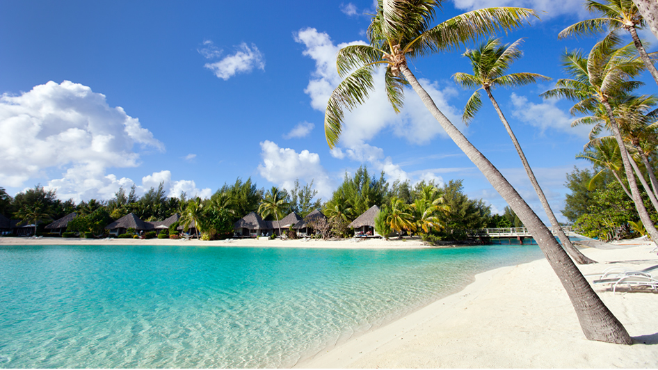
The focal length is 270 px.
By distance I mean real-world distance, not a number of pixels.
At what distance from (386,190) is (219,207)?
2058cm

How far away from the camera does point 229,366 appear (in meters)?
3.25

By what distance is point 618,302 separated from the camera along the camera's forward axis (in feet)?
13.5

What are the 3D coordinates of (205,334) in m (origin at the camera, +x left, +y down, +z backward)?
(1.91, 2.31, -4.21)

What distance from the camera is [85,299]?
622cm

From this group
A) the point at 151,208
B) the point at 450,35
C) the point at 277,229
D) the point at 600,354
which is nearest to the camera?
the point at 600,354

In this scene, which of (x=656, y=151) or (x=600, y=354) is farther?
(x=656, y=151)

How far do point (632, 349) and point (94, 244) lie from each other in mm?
32430

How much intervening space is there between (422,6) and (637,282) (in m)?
5.67

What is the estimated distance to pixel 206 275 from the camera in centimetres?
934

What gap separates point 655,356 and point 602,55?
8.97 m

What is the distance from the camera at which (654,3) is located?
75.5 inches

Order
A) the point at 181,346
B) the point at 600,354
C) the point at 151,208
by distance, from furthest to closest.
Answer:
the point at 151,208 → the point at 181,346 → the point at 600,354

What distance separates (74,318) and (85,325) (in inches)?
25.0

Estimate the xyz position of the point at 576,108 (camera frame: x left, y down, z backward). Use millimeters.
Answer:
(-8444, -2617, -9242)

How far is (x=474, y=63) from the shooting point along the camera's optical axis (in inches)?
357

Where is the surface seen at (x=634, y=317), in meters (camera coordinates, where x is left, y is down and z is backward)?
(-3.79, 1.64, -3.36)

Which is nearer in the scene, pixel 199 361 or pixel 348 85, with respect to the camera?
pixel 199 361

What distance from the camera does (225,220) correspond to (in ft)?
93.2

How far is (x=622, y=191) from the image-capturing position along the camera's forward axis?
54.5 ft

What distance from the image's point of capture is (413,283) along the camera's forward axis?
757 cm

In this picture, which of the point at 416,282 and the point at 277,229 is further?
the point at 277,229

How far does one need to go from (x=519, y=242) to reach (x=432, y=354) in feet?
103
